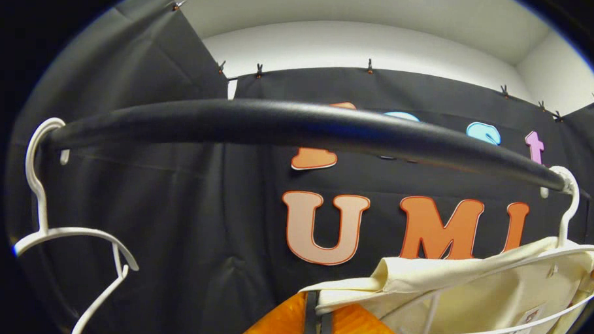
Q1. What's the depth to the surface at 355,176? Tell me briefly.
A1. Looks like 75.6 centimeters.

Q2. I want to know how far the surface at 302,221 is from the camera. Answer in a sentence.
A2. I'd say 76.9 centimeters.

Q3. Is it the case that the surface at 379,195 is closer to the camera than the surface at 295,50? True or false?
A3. True.

